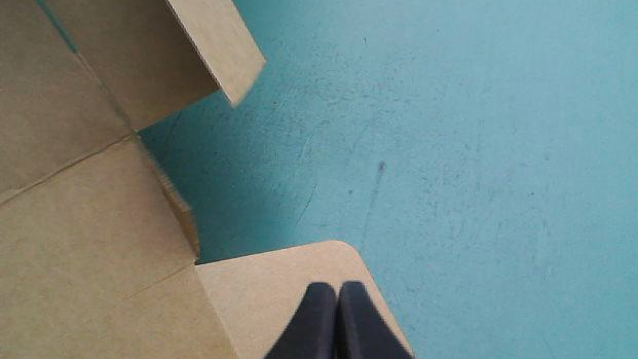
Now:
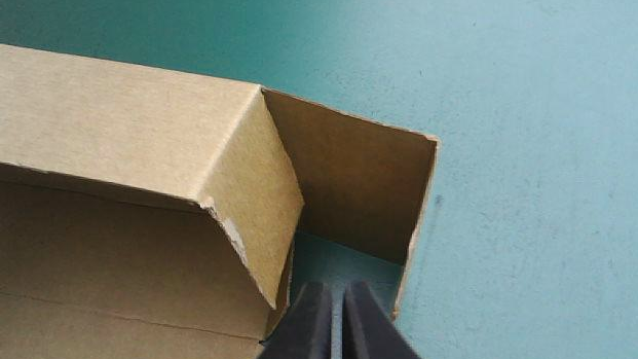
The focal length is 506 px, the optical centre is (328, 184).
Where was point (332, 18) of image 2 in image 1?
out of view
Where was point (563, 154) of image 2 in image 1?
[502, 119]
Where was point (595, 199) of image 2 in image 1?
[531, 161]
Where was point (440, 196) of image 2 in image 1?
[383, 163]
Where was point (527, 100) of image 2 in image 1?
[469, 66]
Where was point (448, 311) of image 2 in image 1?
[390, 273]
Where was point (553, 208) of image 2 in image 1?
[491, 171]
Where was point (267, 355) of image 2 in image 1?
on the gripper
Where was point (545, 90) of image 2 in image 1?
[485, 56]
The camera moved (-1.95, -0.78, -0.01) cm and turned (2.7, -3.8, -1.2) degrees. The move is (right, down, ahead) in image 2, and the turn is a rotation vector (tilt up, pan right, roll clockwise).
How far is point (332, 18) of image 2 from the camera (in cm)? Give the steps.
Same point in image 1: out of view, so can't triangulate
Estimated depth ≈ 55.8 cm
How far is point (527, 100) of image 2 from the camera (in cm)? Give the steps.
Same point in image 1: (469, 66)
Lens distortion: small
With the camera's turn undone = (469, 66) rotated by (-2.7, 3.8, 1.2) degrees = (507, 92)
Shift in x = 507 - 527 = -20 px
Pixels from centre = 507 - 328 = 179 px
Depth = (focal length × move right - pixels from centre × move ahead) / shift = (506 × (-1.95) - 179 × (-0.01)) / (-20) = (-986.7 - (-1.79)) / (-20) = -984.91 / (-20) = 49.2 cm
